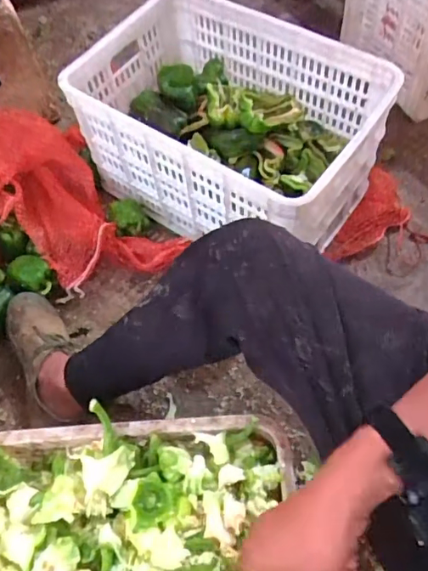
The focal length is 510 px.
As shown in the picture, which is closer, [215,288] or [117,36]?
[215,288]

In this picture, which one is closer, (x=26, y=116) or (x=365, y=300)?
(x=365, y=300)

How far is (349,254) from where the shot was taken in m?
0.983

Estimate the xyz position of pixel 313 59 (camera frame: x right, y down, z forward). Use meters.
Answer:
(0.178, -0.403, 0.894)

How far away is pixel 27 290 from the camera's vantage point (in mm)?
972

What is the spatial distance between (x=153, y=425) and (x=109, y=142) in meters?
0.553

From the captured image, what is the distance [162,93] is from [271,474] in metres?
0.767

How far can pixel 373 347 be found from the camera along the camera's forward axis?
0.537 m

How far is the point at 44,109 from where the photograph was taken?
1195 mm

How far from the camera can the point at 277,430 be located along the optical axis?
0.580 m

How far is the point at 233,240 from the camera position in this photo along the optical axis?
60.0 centimetres

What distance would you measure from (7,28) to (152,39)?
0.965 feet

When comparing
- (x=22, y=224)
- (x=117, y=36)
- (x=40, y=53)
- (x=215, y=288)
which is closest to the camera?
(x=215, y=288)

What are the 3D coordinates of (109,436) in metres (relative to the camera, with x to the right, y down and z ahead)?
(-0.119, 0.171, 0.584)

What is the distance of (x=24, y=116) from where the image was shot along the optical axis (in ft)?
3.388

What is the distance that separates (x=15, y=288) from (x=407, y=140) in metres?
0.865

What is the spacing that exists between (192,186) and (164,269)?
20.0cm

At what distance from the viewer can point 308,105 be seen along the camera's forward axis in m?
0.977

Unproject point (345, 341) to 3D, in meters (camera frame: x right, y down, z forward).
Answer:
(0.137, 0.058, 0.537)

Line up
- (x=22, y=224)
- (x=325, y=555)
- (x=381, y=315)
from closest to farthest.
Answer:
(x=325, y=555) → (x=381, y=315) → (x=22, y=224)

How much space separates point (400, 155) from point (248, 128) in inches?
13.88

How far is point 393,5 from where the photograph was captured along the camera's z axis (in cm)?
97.9

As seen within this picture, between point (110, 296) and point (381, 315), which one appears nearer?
point (381, 315)
